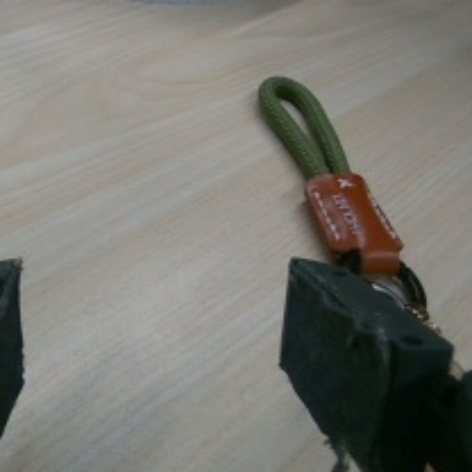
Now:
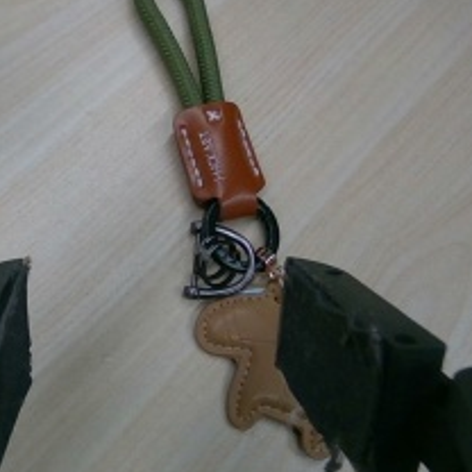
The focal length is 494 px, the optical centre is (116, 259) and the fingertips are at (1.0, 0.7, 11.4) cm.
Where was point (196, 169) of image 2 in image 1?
[332, 225]
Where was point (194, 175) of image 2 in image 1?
[329, 230]
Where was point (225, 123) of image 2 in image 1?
[356, 191]
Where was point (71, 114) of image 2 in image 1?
[205, 177]
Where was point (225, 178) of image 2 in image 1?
[363, 234]
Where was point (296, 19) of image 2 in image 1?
[406, 134]
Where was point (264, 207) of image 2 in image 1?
[405, 268]
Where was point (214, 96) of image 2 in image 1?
[341, 171]
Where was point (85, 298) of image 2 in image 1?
[217, 332]
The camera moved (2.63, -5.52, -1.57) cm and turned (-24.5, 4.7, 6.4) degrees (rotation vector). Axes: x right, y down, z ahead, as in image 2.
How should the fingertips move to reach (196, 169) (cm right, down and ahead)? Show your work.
In image 1: (332, 225)
Lens distortion: small
With the camera's turn undone = (332, 225) rotated by (24.5, -4.7, -6.4) degrees = (293, -29)
Parallax in y = -29 - 169 = -198 px
Pixels from centre = -29 - 259 = -288 px
Depth = (focal length * move down - pixels from centre * move ahead) / parallax = (494 * (-5.52) - (-288) * (-1.57)) / (-198) = (-2726.88 - 452.16) / (-198) = -3179.04 / (-198) = 16.1 cm
Right of the camera = (x - centre x) * depth / focal length = (196 - 116) * 16.1 / 494 = 2.6 cm
Down from the camera = (y - centre y) * depth / focal length = (169 - 259) * 16.1 / 494 = -2.9 cm
Offset = (right, down, depth) - fingertips = (2.6, -2.9, 16.1) - (1.0, 0.7, 11.4) = (1.6, -3.6, 4.7) cm
Between the fingers? no
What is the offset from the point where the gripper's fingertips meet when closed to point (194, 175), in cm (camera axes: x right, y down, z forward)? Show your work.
In image 1: (329, 230)
Lens distortion: small
With the camera's turn undone = (329, 230) rotated by (24.5, -4.7, -6.4) degrees = (290, -22)
Parallax in y = -22 - 175 = -197 px
Pixels from centre = -22 - 259 = -281 px
Depth = (focal length * move down - pixels from centre * move ahead) / parallax = (494 * (-5.52) - (-281) * (-1.57)) / (-197) = (-2726.88 - 441.17) / (-197) = -3168.05 / (-197) = 16.1 cm
Right of the camera = (x - centre x) * depth / focal length = (194 - 116) * 16.1 / 494 = 2.5 cm
Down from the camera = (y - centre y) * depth / focal length = (175 - 259) * 16.1 / 494 = -2.7 cm
Offset = (right, down, depth) - fingertips = (2.5, -2.7, 16.1) - (1.0, 0.7, 11.4) = (1.5, -3.4, 4.7) cm
Between the fingers? no
